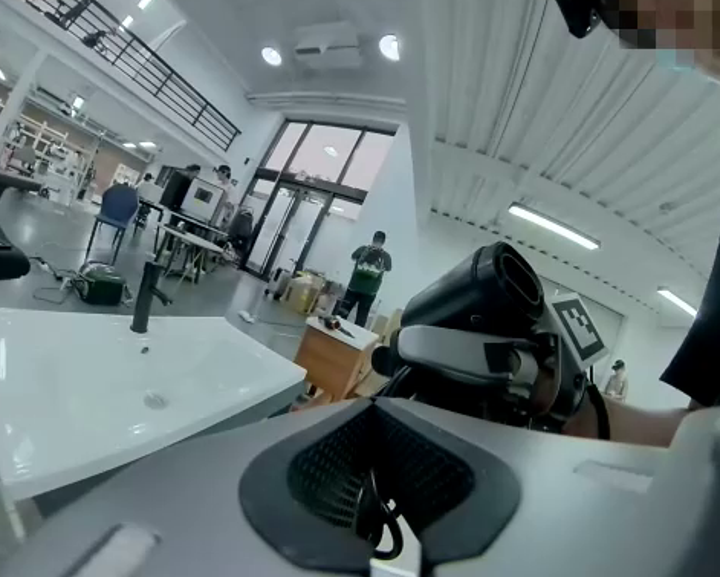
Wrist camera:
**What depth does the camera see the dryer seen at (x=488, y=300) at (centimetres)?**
Roughly 14.7 cm from the viewpoint.

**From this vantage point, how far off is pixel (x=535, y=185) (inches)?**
Its depth is about 73.0 in.

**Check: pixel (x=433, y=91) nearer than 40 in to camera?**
No

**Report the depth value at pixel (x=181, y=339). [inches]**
I'd estimate 21.7 in.

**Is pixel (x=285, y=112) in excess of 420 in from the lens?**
No

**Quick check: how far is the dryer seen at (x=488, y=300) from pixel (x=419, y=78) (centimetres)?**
I get 197.3 cm.

